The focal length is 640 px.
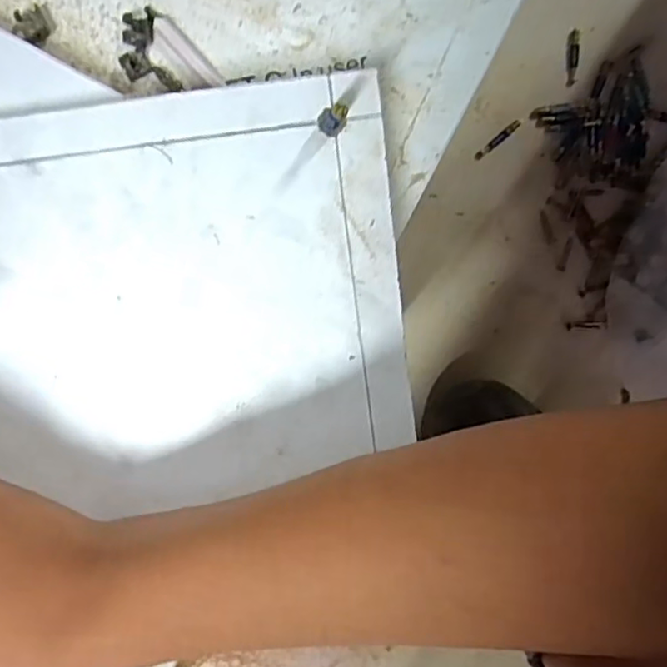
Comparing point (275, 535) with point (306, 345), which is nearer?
point (275, 535)

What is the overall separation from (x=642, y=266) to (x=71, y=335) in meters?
0.433

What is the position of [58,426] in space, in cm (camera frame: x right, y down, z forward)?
(-12.1, 4.1, 27.9)

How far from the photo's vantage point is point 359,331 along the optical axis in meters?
0.286

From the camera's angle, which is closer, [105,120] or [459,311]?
[105,120]

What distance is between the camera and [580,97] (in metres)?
0.519

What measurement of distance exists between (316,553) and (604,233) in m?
0.431

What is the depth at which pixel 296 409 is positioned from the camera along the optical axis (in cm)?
28.9

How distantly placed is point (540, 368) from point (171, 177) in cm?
39.2

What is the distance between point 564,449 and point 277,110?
6.83 inches

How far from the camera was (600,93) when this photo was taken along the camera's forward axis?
0.519 metres

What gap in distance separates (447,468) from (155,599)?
0.107 m

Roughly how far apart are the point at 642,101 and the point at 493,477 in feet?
1.452

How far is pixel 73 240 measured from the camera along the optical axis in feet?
0.875

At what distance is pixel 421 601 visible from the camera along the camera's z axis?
0.654 ft

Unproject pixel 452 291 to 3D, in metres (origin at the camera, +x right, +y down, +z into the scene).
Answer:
(0.100, -0.035, 0.545)

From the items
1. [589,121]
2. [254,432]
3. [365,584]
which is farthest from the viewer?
[589,121]

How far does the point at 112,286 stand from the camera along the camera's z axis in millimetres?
272

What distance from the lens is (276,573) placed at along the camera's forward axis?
207mm

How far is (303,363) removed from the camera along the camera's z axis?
28.6 centimetres

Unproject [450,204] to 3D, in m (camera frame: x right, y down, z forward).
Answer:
(0.097, -0.107, 0.534)

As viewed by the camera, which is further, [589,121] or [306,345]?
[589,121]

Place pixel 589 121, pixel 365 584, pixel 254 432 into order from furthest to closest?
pixel 589 121, pixel 254 432, pixel 365 584
